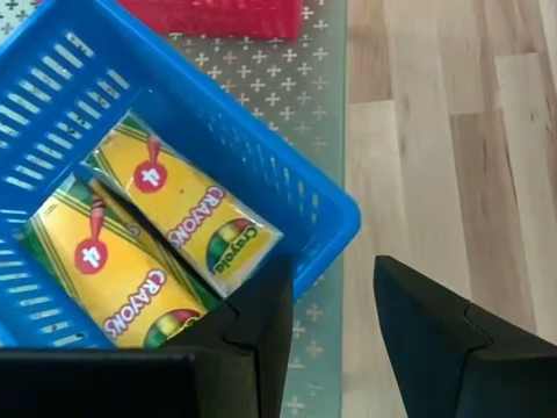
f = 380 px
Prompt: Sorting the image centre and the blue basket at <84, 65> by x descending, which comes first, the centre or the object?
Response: the centre

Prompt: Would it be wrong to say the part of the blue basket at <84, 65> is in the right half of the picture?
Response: yes

